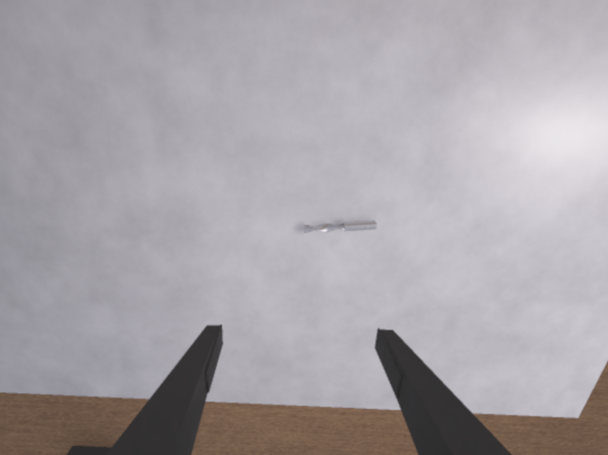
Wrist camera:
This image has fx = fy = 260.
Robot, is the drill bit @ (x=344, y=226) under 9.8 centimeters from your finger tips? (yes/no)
No.

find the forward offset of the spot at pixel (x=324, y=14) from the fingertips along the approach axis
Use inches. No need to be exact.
About 7 inches.

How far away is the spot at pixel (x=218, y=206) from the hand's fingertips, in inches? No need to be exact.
About 8 inches.

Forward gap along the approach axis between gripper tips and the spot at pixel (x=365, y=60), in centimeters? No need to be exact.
About 18 centimeters.

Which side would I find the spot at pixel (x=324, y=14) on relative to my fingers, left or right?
Right.

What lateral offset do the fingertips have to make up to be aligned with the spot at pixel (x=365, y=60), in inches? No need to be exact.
Right by 3 inches.

